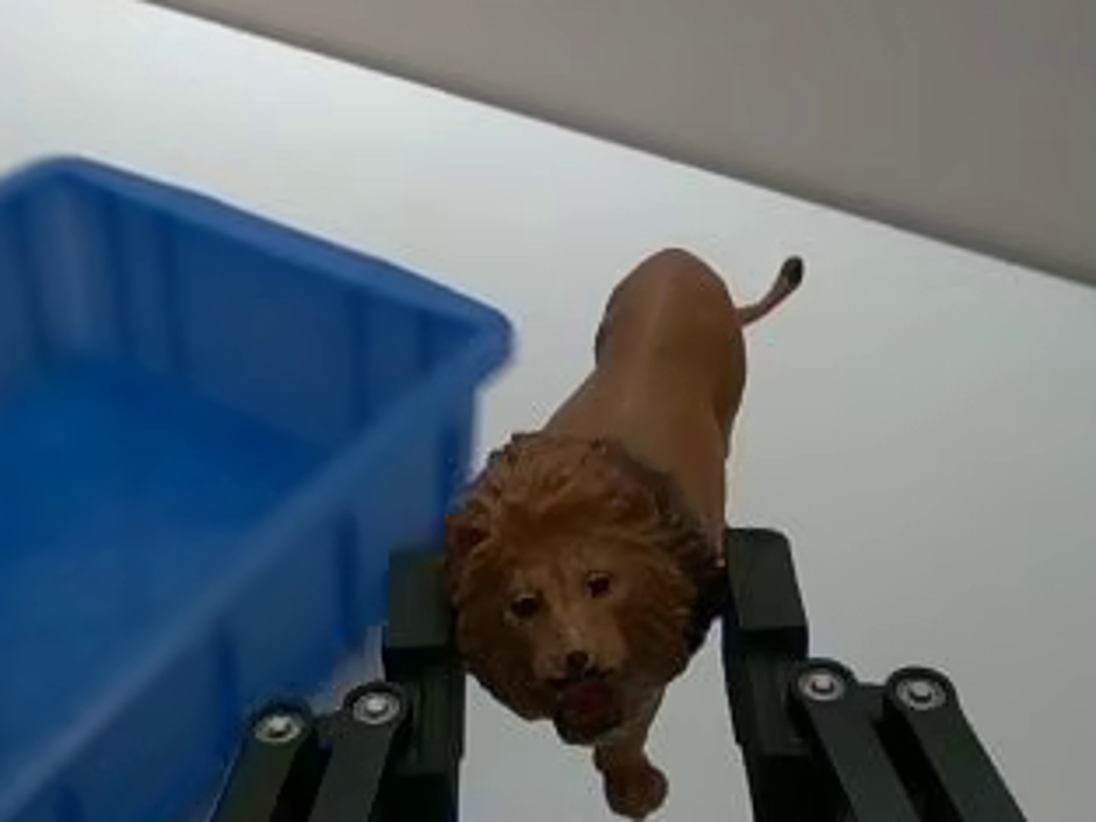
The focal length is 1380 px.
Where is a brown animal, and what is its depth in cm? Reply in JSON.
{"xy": [593, 529], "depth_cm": 15.6}
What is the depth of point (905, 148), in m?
0.553
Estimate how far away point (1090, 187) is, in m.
0.517
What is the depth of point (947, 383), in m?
0.477
